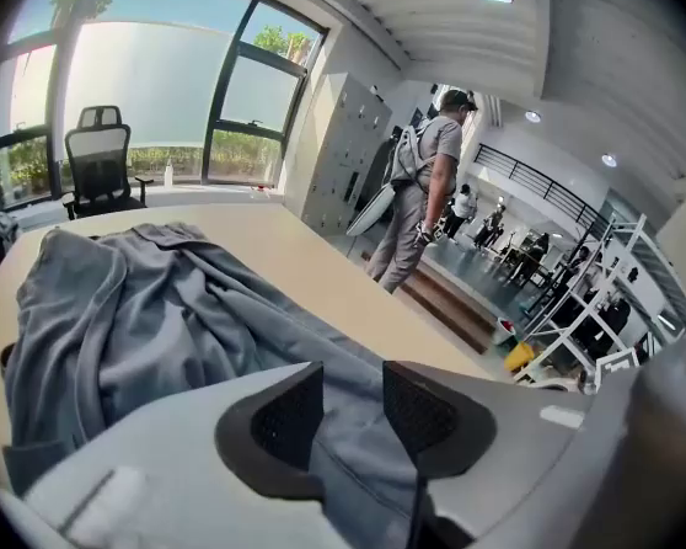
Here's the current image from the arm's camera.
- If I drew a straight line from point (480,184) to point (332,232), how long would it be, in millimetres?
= 6098
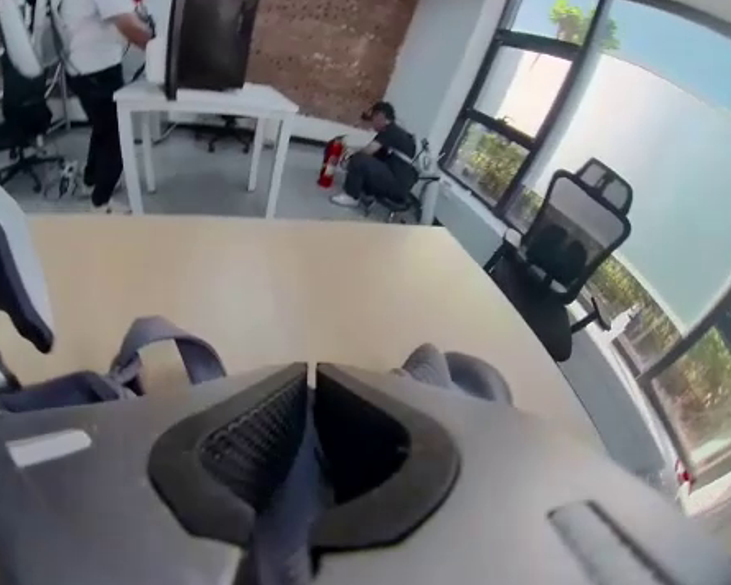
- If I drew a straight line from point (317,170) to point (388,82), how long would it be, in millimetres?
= 1589
